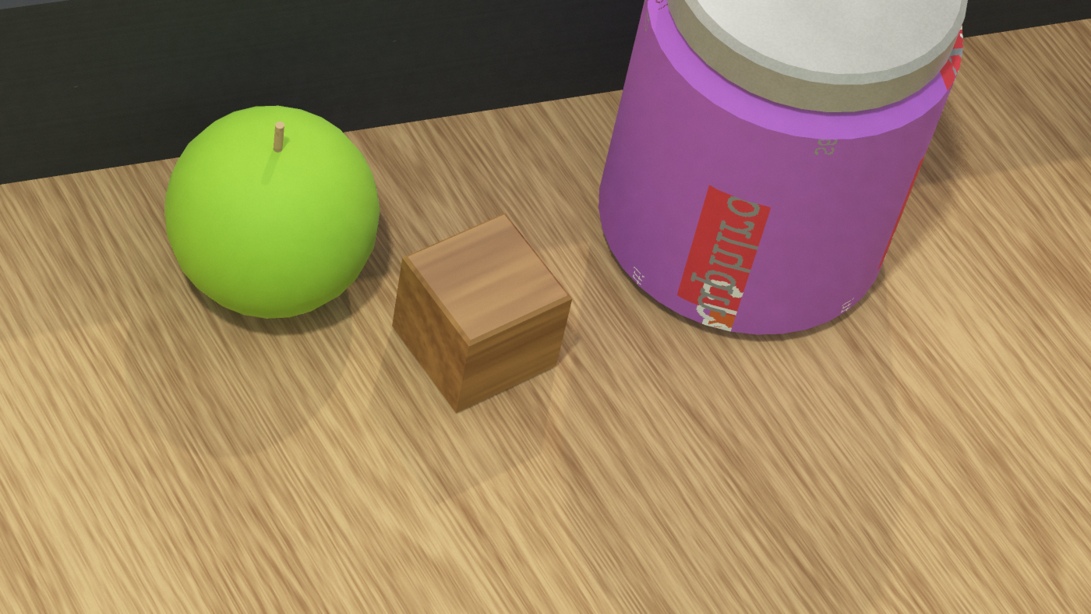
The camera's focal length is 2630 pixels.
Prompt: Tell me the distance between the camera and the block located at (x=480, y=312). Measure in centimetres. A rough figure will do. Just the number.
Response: 72

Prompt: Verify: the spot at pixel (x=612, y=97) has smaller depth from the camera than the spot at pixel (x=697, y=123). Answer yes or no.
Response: No.

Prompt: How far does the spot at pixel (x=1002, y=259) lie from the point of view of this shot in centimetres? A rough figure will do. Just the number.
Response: 81

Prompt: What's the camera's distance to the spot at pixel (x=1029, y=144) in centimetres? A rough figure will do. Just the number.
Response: 84

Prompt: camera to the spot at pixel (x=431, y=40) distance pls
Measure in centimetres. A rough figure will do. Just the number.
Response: 78

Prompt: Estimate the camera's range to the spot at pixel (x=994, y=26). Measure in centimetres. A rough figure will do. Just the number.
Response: 86

